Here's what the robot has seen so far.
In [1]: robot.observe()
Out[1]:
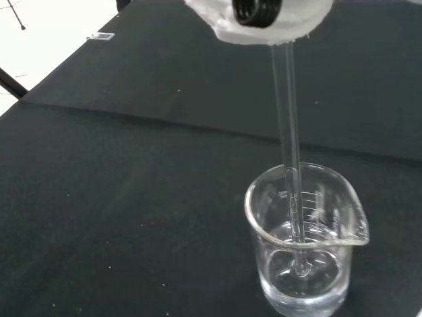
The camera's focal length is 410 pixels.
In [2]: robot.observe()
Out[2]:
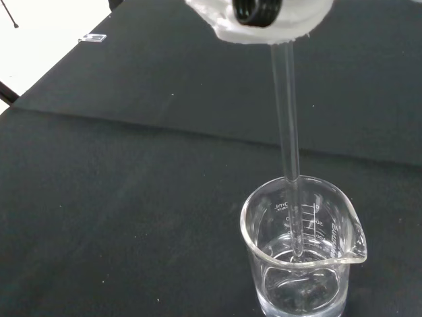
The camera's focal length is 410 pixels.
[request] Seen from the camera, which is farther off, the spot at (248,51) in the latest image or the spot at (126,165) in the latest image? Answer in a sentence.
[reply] It's the spot at (248,51) in the latest image.
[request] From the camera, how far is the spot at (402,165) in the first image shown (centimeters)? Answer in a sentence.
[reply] The depth is 38.8 cm.
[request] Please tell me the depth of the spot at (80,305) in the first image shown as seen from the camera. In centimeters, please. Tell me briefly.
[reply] Depth: 33.6 cm.
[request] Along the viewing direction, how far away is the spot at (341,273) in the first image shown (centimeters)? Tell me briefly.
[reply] About 28.6 cm from the camera.
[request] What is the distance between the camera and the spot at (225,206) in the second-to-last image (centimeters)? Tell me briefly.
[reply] Maybe 38.6 cm.
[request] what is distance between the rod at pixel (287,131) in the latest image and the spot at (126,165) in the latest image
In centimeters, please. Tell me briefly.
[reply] About 17.7 cm, straight-line.
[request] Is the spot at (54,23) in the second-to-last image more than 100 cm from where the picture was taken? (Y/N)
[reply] Y.
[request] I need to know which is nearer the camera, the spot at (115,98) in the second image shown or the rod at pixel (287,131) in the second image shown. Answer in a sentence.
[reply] It looks like the rod at pixel (287,131) in the second image shown is nearer.
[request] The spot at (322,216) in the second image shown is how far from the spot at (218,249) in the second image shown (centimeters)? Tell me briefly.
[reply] Estimated: 10.9 cm.
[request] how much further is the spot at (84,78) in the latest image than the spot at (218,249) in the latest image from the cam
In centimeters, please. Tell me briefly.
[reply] 23.9 cm, approximately.
